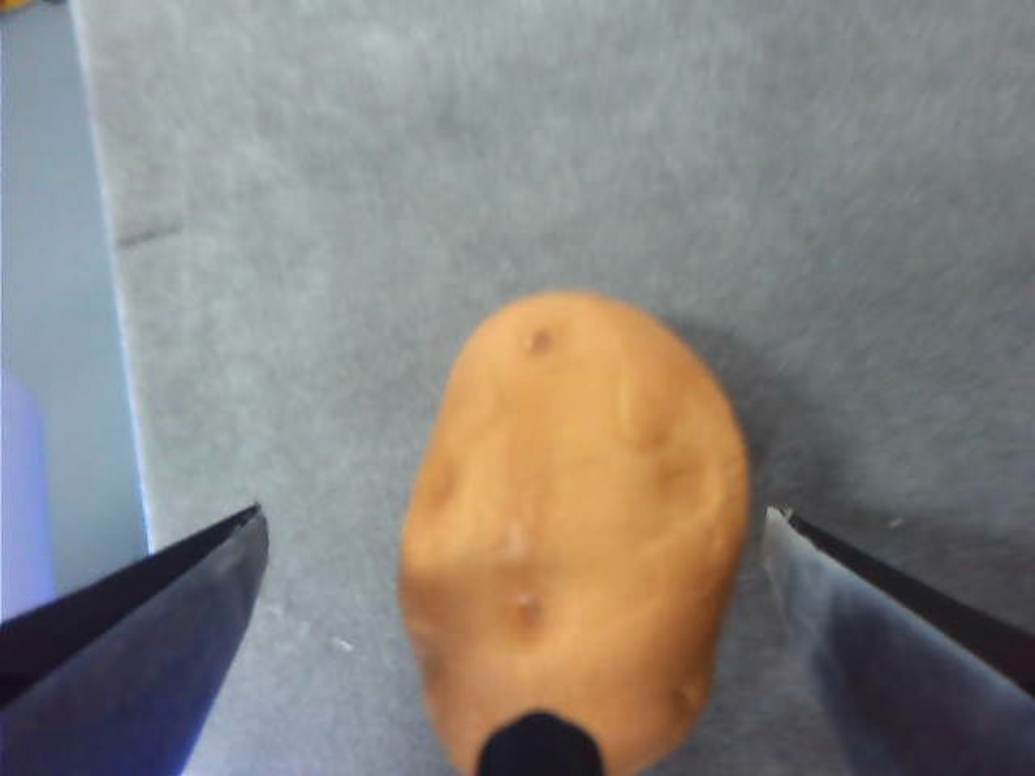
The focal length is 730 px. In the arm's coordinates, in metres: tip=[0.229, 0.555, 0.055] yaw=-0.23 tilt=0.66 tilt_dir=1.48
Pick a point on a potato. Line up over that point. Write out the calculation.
Potato: at (573, 518)
Spot straight below the gripper: (529, 526)
Gap right in the picture ≈ 0.008 m
Gap up in the picture ≈ 0.000 m
Picture right, in the arm's axes = (cos(yaw), sin(yaw)) = (cos(-0.23), sin(-0.23)) = (0.974, -0.228)
Picture up, in the arm's axes = (-sin(yaw), cos(yaw)) = (0.228, 0.974)
Move = gap right × picture right + gap up × picture up = 0.008 × (0.974, -0.228) + 0.000 × (0.228, 0.974) = (0.008, -0.002) m
Target = tip + move = (0.229, 0.555) + (0.008, -0.002) = (0.237, 0.553) m
Length of the move = √(0.008² + (-0.002)²) = 0.008 m
Lined up before moving (within 0.02 m)? 0.008 < 0.02, so yes
